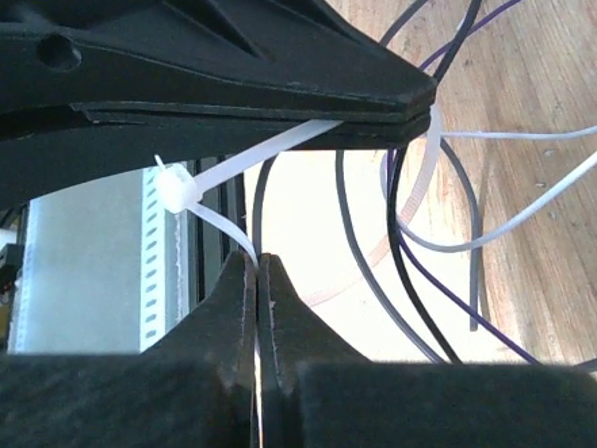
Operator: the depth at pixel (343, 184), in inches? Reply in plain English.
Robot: The distance between the lens and pixel (343, 184) is 9.7 inches.
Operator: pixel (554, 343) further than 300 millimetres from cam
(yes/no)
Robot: No
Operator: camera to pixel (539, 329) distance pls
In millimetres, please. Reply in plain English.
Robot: In camera coordinates, pixel (539, 329) has a depth of 174 millimetres.
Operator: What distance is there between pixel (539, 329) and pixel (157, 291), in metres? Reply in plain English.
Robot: Pixel (157, 291) lies at a distance from pixel (539, 329) of about 0.267 metres.
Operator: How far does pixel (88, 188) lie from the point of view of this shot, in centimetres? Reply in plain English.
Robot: The range from the camera to pixel (88, 188) is 53.7 centimetres.
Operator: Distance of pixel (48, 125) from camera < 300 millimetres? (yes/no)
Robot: Yes
